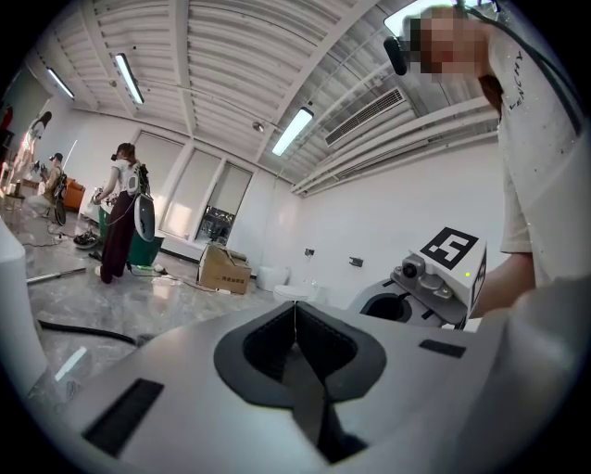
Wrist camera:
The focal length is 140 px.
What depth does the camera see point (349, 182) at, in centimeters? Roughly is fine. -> 240 centimeters
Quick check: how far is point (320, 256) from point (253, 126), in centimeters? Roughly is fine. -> 241 centimeters
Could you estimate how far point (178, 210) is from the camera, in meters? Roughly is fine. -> 2.60 meters
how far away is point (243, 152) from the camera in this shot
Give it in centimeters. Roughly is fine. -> 296 centimeters
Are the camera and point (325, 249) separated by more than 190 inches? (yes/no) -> No
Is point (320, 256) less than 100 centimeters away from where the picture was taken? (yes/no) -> No
